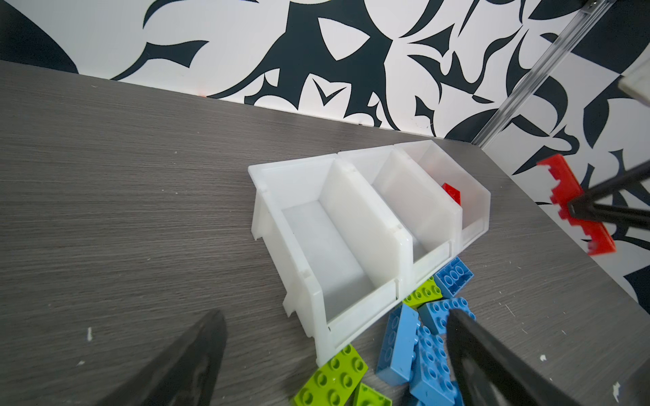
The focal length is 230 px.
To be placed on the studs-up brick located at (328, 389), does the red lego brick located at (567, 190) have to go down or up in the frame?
down

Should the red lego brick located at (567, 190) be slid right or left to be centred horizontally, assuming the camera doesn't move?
left

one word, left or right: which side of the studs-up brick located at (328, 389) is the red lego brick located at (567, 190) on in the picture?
right

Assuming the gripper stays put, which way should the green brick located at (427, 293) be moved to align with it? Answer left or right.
left

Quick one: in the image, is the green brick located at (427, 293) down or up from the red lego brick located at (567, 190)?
down

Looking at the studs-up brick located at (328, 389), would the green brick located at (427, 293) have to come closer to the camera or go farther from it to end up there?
closer

